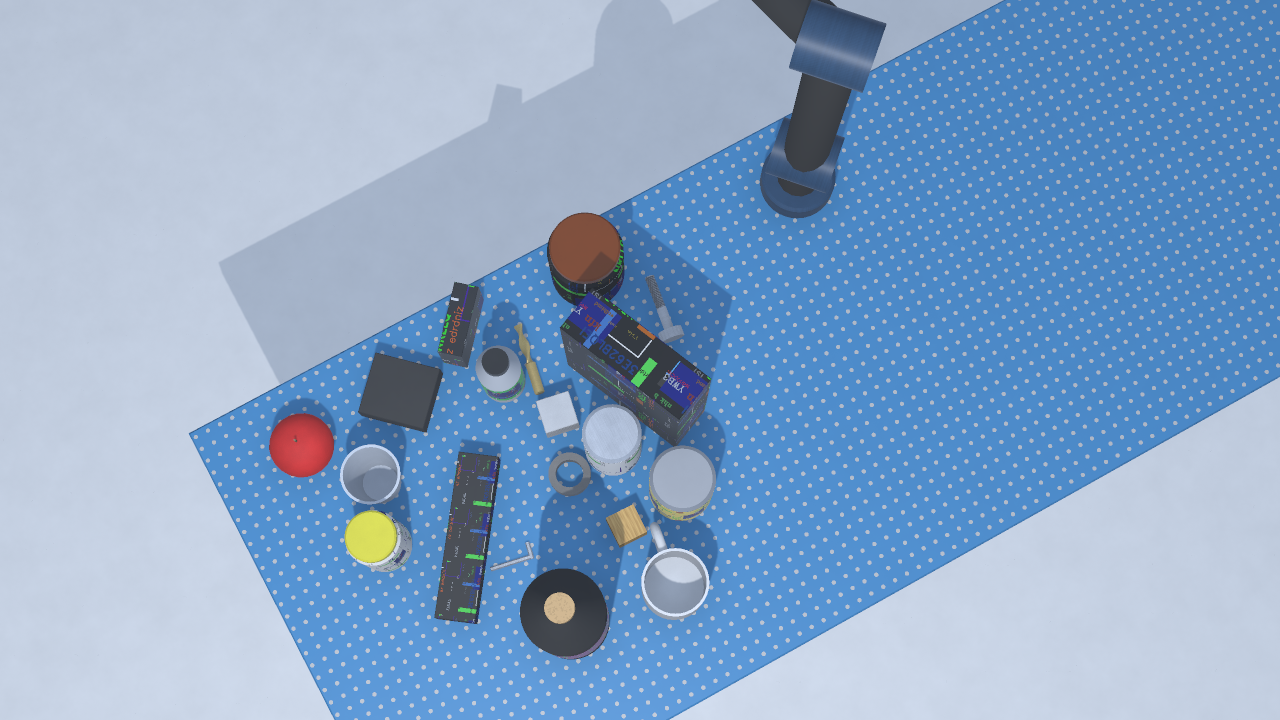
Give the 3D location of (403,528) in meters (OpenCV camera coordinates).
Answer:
(-0.267, 0.190, 2.043)

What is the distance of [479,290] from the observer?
2093 mm

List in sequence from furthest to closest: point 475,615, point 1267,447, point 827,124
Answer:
point 1267,447 → point 475,615 → point 827,124

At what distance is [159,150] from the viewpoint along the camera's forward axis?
292.2 cm

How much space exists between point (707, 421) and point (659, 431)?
68mm

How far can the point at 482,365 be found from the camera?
2.002 meters

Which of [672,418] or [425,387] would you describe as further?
[425,387]

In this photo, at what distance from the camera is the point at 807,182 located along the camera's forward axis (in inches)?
80.58

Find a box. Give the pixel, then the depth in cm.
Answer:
(460, 324), 207.1 cm

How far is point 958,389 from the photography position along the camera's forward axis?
2129 mm

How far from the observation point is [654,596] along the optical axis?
81.95 inches

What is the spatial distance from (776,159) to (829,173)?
0.201 feet

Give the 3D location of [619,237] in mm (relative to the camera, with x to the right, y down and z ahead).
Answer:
(-23, -138, 2048)

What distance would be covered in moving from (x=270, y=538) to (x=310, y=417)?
0.499 ft

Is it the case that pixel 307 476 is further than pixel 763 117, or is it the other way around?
pixel 763 117

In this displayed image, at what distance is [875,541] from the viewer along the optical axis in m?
2.097

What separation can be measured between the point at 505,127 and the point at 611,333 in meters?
1.086

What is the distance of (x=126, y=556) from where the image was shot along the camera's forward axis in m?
2.803

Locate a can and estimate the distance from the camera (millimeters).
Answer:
[612, 439], 1996 millimeters
